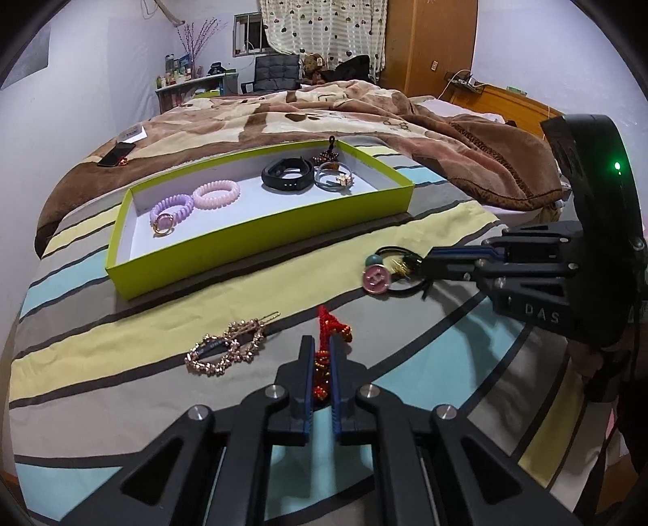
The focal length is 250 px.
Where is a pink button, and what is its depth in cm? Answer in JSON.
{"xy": [376, 278], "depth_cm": 16.7}
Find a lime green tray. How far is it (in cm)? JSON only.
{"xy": [142, 264], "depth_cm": 13.6}
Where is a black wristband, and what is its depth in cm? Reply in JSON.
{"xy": [273, 178], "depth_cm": 24.5}
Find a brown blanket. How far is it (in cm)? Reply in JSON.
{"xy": [500, 165], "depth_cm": 56.0}
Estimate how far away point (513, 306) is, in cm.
9.6
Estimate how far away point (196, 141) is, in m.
0.585
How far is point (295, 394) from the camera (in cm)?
7.8
